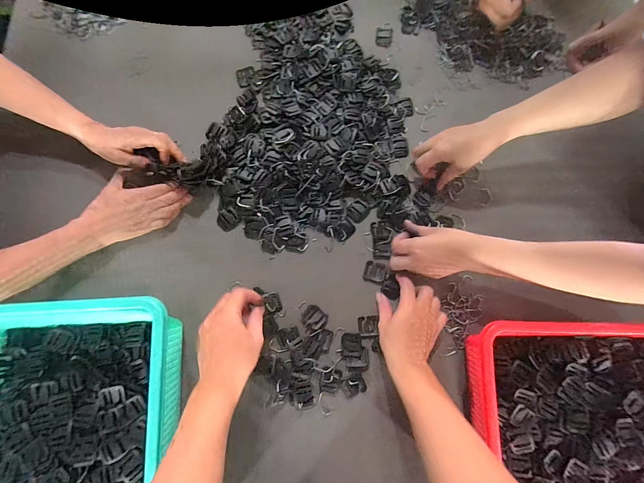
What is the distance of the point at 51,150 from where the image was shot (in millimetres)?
566

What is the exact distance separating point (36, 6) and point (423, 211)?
0.841 m

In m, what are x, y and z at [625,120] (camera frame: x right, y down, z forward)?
(0.528, -0.210, 0.527)

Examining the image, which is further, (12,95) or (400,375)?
(12,95)

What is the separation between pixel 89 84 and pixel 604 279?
865 millimetres

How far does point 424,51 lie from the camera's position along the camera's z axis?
563 millimetres

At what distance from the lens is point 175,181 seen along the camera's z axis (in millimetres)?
486

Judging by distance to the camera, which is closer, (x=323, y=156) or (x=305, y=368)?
(x=305, y=368)

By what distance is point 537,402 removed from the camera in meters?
0.428

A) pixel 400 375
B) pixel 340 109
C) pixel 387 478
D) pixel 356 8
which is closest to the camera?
pixel 400 375

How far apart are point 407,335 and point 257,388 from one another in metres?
0.228

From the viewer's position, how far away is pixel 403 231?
48.8cm

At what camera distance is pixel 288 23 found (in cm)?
57.0

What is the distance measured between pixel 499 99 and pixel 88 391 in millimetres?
809

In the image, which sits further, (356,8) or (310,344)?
(356,8)

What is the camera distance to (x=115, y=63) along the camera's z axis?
0.583m

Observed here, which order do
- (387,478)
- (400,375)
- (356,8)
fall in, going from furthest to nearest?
(356,8) → (387,478) → (400,375)

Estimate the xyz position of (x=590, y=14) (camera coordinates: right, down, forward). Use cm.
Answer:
(54.1, -45.8, 61.2)

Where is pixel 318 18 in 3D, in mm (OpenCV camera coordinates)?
(-6, -423, 576)

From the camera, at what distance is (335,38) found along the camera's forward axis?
56.9 cm

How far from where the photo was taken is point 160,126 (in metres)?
0.635

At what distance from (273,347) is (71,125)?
47.8cm

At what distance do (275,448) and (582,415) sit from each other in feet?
1.431
